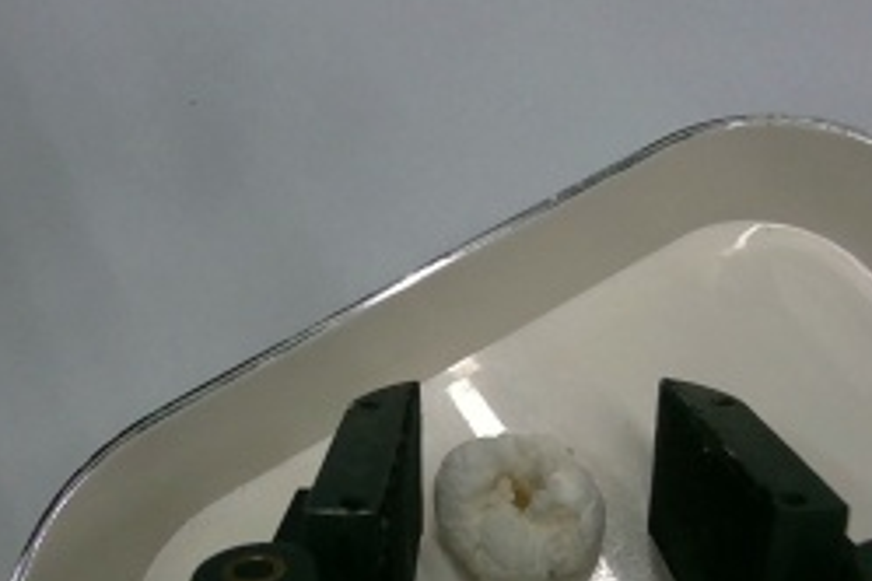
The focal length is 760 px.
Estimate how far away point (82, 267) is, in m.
0.149
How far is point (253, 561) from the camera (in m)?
0.068
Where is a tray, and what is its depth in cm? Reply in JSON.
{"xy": [768, 264], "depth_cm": 13.2}
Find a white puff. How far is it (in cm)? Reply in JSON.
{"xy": [520, 505], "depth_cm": 10.3}
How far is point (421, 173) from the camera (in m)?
0.152
